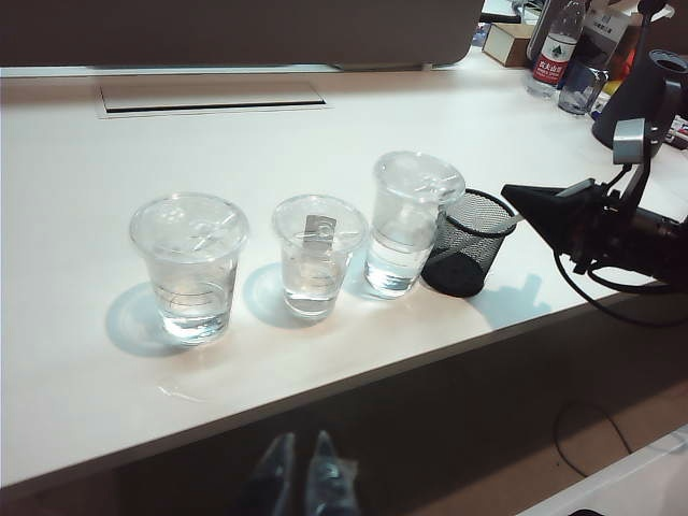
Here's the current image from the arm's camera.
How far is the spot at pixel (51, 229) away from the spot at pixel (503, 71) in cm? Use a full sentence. The spot at pixel (51, 229) and the spot at pixel (503, 71) are 108.7 centimetres apart.
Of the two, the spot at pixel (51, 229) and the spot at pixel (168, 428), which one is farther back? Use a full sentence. Between the spot at pixel (168, 428) and the spot at pixel (51, 229), the one that lies farther from the camera is the spot at pixel (51, 229).
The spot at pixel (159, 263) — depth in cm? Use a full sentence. The estimated depth of the spot at pixel (159, 263) from the camera is 39.6 centimetres.
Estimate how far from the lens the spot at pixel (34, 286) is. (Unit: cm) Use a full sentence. Measured from the camera, the spot at pixel (34, 286) is 49.7 centimetres away.
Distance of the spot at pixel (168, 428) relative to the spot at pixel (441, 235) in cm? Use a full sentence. The distance from the spot at pixel (441, 235) to the spot at pixel (168, 428) is 34.5 centimetres.
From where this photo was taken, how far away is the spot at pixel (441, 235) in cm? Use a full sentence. Along the camera's viewing axis, the spot at pixel (441, 235) is 56.6 centimetres out.
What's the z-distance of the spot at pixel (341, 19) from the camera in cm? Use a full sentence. The spot at pixel (341, 19) has a depth from the camera of 96.5 centimetres.
